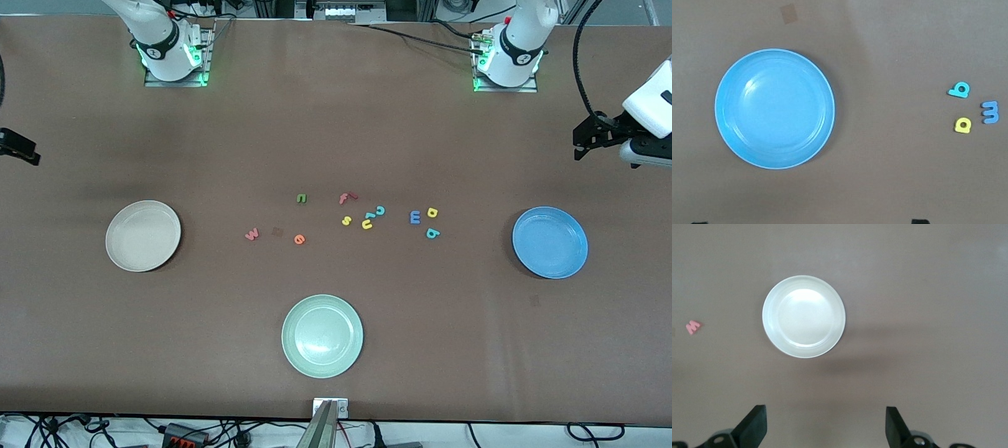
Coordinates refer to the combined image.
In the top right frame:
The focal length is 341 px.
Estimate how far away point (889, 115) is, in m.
0.573
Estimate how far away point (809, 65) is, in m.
0.553
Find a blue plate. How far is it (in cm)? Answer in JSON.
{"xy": [776, 108], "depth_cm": 57.4}
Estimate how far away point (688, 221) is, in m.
0.604
